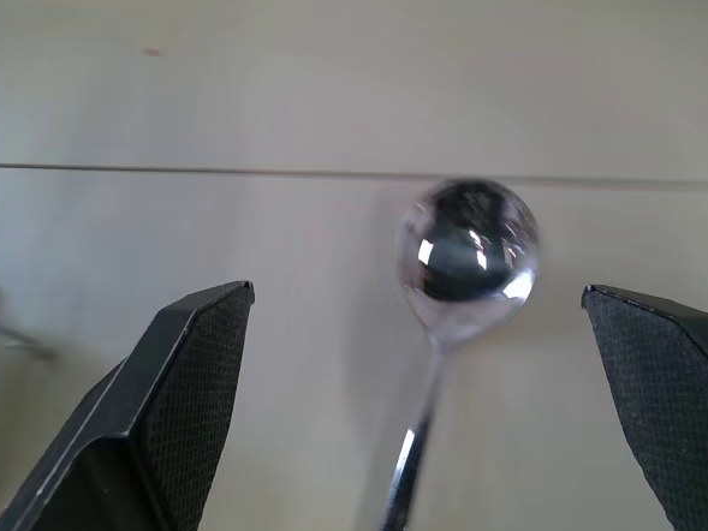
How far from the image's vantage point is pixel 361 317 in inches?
5.95

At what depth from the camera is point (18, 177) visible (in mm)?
189

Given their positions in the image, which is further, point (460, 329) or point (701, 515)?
point (460, 329)

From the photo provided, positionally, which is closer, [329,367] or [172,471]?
[172,471]

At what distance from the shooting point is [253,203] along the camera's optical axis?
0.583 feet

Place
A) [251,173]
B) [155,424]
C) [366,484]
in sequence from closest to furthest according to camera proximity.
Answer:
[155,424]
[366,484]
[251,173]

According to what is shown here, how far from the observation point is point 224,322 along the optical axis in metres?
0.085

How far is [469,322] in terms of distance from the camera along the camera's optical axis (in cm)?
14.4

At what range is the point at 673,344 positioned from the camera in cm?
7.4

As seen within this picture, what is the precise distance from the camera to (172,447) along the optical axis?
64 millimetres

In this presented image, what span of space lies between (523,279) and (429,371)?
4.1cm

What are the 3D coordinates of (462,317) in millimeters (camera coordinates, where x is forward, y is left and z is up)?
(145, -33, -16)

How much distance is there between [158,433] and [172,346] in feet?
0.040

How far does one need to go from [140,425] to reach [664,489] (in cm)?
7.9

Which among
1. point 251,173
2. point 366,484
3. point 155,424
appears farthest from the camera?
point 251,173

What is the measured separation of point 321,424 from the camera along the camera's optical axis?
5.29 inches

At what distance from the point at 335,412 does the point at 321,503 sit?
0.079 ft

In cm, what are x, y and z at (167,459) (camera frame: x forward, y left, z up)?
(6.2, 2.5, -2.6)

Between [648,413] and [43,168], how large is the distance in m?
0.218

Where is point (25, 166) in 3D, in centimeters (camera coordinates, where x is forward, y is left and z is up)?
(19.2, 13.5, 4.1)

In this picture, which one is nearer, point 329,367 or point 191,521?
point 191,521

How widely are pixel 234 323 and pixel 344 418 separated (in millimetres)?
59

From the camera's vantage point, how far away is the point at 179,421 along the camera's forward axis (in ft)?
0.216
